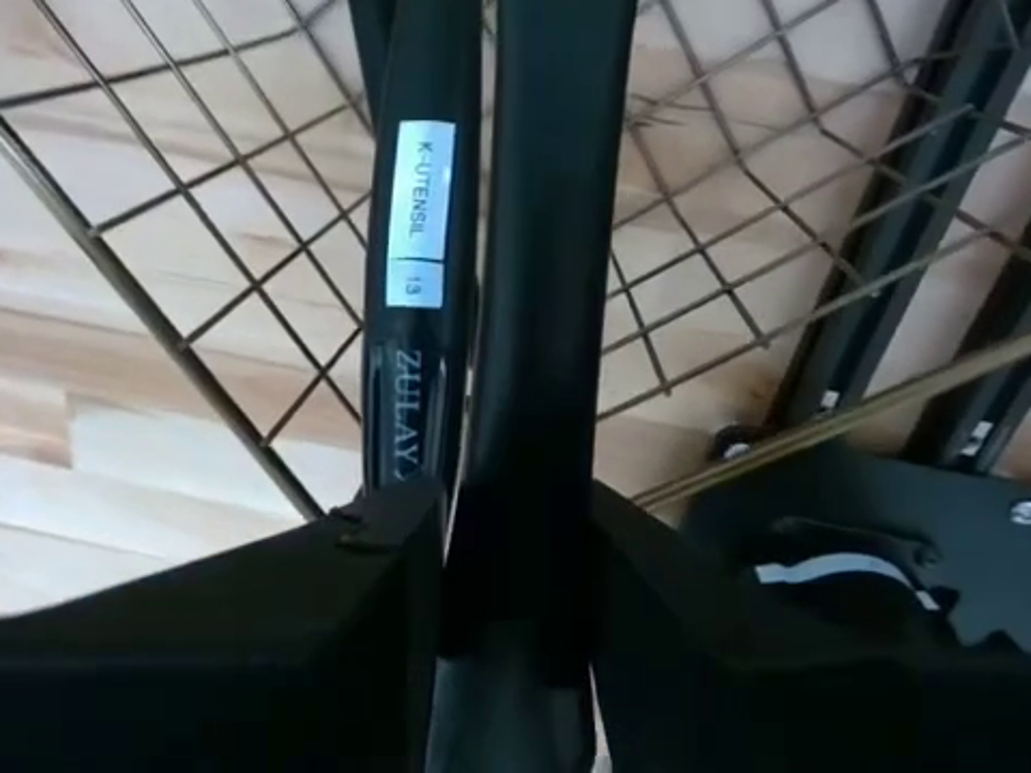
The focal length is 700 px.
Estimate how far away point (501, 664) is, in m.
0.09
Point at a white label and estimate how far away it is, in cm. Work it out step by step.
Pixel: (424, 164)
Edges: (413, 305), (425, 121)
Apparent span = √((425 - 413)² + (305 - 121)²) = 184 px
Physical span ≈ 3.8 cm
Distance = focal length · physical span / apparent span = 700 · 3.8 / 184 = 14.5 cm
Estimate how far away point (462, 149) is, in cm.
14.5
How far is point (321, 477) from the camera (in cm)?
31.7
